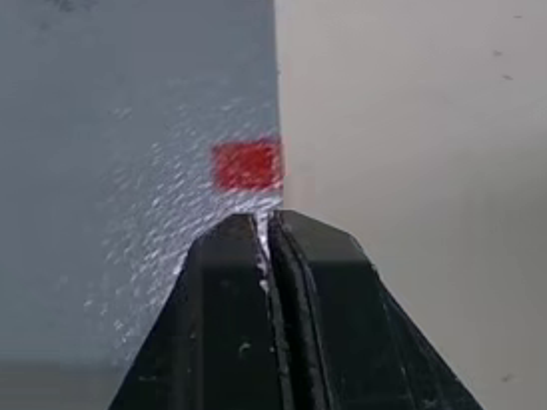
Of the two, the point at (56, 141) and the point at (496, 67), the one nearest the camera is the point at (56, 141).
The 3D distance between the lid located at (48, 117) and the point at (504, 21) comes to 15.0 centimetres.
Comparing how far the lid located at (48, 117) and the point at (504, 21) are from the camera, the farther is the point at (504, 21).
Of the point at (210, 5) and the point at (416, 103), nearest the camera position is the point at (210, 5).
The distance from the camera to the point at (10, 97) is 11.6 centimetres.
In camera coordinates, the point at (150, 239) has a depth of 10.9 centimetres.
